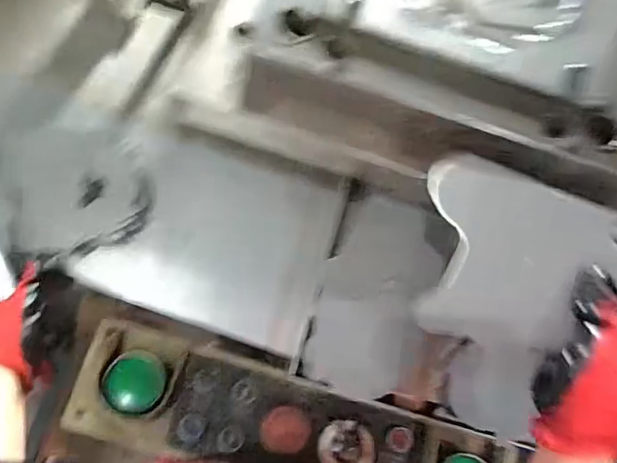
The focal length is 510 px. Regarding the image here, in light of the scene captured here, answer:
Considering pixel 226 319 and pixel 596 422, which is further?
pixel 226 319

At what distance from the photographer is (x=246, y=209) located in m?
0.603

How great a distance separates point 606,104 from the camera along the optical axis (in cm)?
45.2

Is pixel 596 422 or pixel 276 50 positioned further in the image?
pixel 276 50

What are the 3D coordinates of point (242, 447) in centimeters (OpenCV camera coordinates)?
(-8.1, 26.1, 57.8)

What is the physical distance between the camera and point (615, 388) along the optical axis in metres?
0.350

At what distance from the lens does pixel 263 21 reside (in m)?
0.433

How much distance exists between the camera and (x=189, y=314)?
58.1 centimetres

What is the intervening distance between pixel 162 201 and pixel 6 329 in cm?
22.0

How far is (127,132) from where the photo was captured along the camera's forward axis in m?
0.586

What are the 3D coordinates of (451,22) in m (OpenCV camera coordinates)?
(0.110, -0.162, 0.455)

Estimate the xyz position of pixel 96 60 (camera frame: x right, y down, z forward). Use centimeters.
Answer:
(-25.2, -19.6, 61.0)

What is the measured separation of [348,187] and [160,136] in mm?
221

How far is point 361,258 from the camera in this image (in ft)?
1.772

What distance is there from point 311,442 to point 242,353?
14.0 cm

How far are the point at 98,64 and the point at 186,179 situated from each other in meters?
0.170

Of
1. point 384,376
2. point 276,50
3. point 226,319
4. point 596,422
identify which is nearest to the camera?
point 596,422

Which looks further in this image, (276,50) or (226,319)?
(226,319)

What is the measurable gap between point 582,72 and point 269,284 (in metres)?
0.346

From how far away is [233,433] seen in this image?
0.587 metres

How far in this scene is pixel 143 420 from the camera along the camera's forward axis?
591mm

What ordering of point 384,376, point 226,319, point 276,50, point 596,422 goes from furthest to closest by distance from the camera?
point 226,319 > point 384,376 > point 276,50 > point 596,422

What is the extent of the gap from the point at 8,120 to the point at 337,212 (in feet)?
1.227
